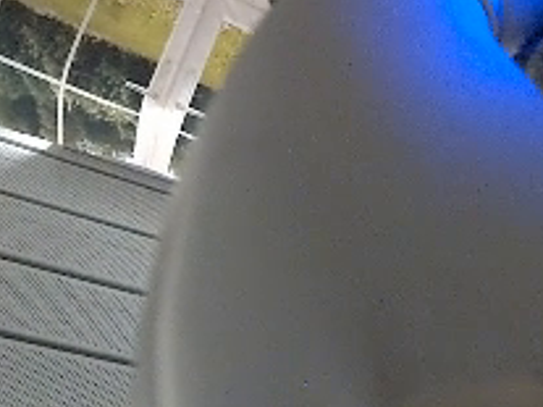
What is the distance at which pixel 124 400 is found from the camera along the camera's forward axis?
1.392m

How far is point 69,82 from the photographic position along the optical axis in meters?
0.682

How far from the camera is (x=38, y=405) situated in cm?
134.4

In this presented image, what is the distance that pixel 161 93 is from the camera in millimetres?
674

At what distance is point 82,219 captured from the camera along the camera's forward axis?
1.755 meters
